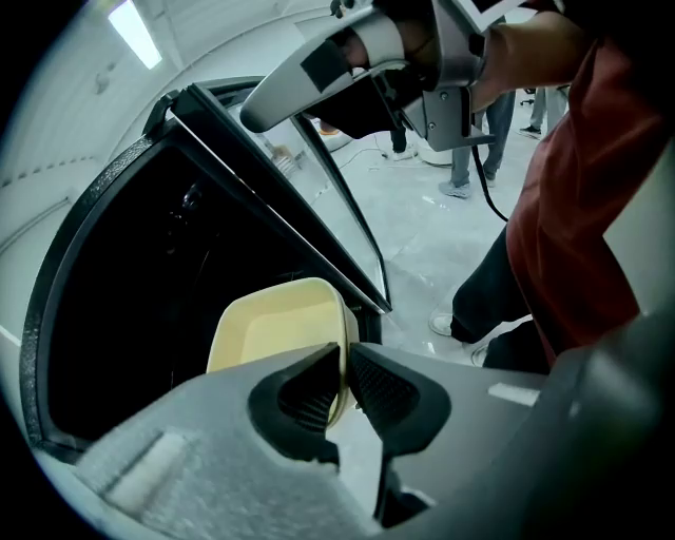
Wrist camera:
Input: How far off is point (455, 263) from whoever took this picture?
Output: ~82.6 cm
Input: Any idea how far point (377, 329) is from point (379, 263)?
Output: ~40.0 cm
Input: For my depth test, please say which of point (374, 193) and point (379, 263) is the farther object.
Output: point (374, 193)
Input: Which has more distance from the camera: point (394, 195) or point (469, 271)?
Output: point (394, 195)
